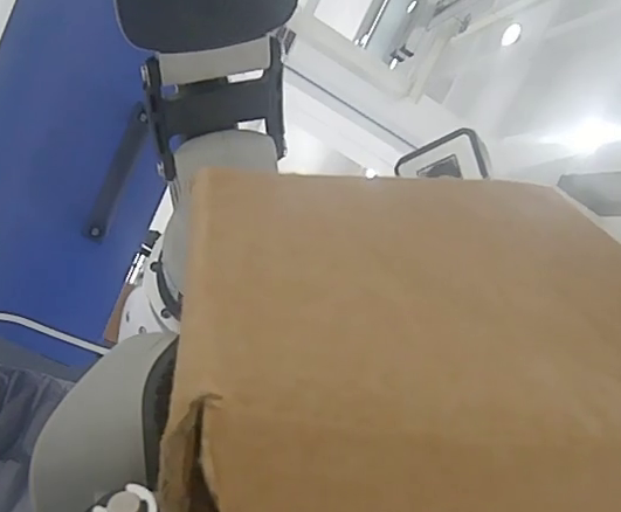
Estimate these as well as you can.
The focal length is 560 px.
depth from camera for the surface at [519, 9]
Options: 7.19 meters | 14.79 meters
7.19 meters

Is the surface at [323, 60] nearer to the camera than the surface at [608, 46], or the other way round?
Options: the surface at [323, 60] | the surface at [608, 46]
the surface at [608, 46]

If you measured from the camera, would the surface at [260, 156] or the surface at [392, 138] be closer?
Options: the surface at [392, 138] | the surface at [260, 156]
the surface at [260, 156]

